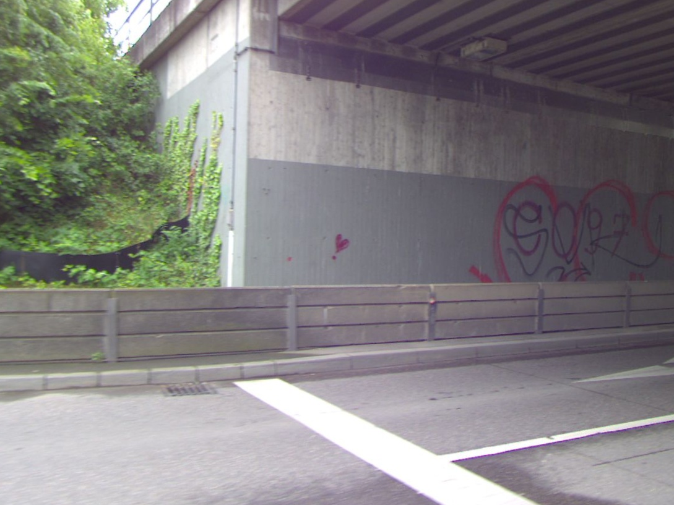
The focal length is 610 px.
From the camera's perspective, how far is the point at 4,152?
9.83m

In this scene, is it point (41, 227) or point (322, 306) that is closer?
point (322, 306)

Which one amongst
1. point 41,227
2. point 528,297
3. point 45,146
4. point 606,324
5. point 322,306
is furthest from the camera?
point 45,146

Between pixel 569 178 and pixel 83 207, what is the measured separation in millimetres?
10153

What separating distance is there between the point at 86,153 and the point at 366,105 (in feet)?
19.7

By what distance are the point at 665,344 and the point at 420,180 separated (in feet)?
15.5

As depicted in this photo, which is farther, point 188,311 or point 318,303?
point 318,303

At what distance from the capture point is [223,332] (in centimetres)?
715

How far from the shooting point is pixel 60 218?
37.9 feet

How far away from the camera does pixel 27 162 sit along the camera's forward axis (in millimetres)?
9999

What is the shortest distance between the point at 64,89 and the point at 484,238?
8.80 meters

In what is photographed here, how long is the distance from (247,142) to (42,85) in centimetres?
546

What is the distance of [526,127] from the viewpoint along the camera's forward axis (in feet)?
41.7

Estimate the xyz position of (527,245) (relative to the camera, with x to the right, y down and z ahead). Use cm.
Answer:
(394, -15, 1284)

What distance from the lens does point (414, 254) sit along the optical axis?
11.4 metres

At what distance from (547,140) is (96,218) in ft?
30.9

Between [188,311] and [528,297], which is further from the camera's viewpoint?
[528,297]

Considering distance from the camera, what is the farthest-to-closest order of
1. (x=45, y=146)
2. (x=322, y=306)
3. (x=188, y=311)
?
1. (x=45, y=146)
2. (x=322, y=306)
3. (x=188, y=311)

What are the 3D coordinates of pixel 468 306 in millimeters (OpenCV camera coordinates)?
(1893, 757, 8906)

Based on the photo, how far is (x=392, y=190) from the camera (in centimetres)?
1107

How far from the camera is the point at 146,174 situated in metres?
13.4

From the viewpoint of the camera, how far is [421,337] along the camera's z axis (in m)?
8.35

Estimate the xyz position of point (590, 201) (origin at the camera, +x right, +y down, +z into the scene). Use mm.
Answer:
(5686, -1113, 13927)
